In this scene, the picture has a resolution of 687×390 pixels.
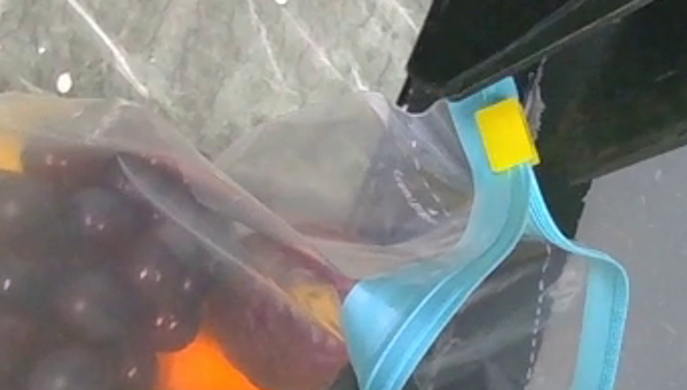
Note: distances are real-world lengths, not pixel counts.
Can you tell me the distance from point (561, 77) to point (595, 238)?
0.909 ft

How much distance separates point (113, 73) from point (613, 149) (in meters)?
0.24

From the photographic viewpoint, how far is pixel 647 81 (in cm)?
18.8

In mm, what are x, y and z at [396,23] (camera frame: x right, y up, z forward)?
(28, 84, 437)

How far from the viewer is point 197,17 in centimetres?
39.6

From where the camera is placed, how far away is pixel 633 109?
0.621ft

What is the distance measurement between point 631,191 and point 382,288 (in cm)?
38.5

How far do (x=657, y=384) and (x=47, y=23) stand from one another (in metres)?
0.35

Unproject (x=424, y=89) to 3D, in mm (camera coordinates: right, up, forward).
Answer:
(16, 20, 168)

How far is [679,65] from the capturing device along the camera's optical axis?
0.605ft

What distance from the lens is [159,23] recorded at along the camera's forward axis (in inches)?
15.33

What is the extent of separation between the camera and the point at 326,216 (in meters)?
0.40

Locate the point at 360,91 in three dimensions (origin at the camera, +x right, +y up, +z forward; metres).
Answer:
(0.010, 0.048, 0.421)

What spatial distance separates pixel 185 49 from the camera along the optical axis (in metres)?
0.39

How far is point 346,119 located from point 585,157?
227 mm

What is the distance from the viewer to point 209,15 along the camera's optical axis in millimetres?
399

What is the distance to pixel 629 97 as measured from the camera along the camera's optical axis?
0.19 metres

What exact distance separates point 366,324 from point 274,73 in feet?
0.98
